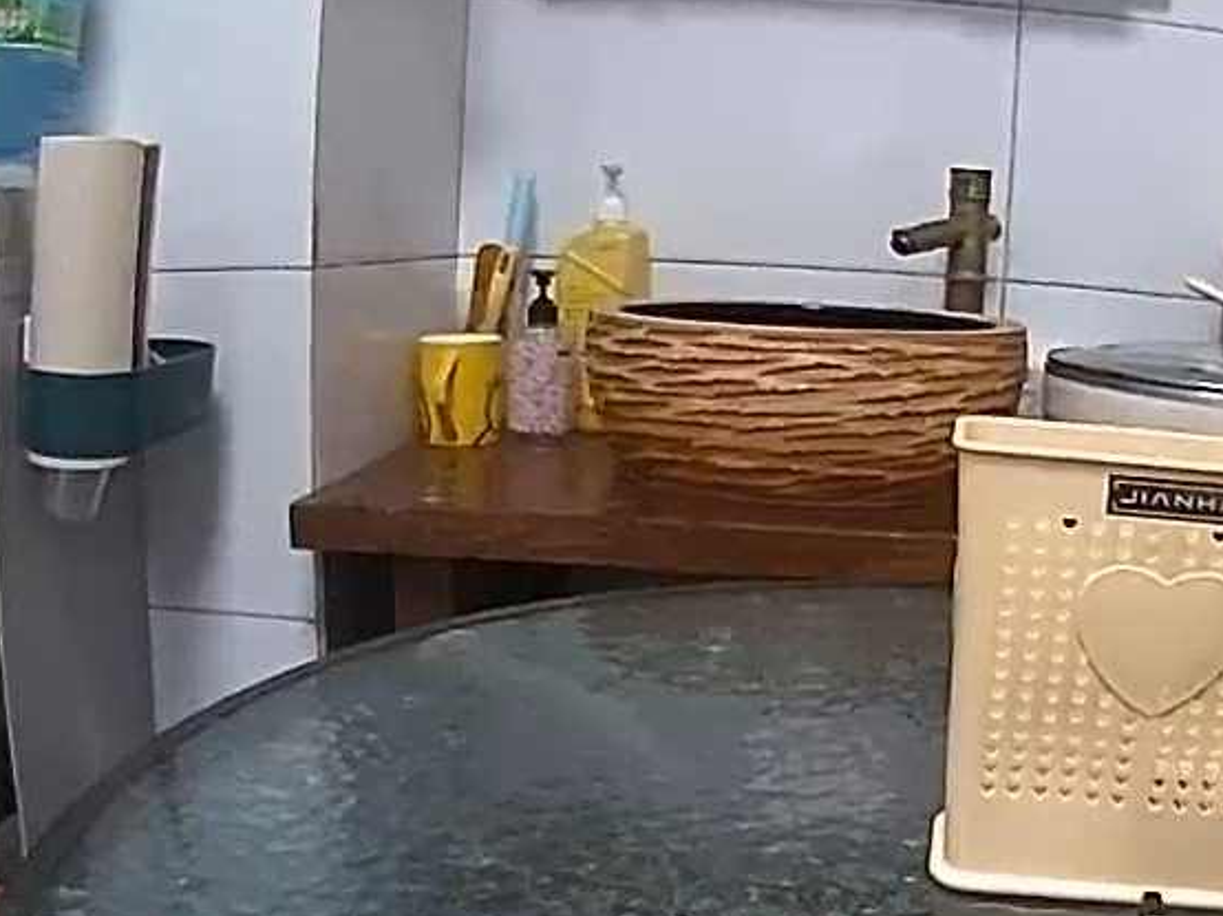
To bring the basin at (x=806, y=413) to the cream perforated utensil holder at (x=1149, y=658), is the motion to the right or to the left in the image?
right
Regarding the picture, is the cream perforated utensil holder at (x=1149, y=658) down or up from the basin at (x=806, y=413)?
down
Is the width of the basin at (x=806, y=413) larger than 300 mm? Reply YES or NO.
NO
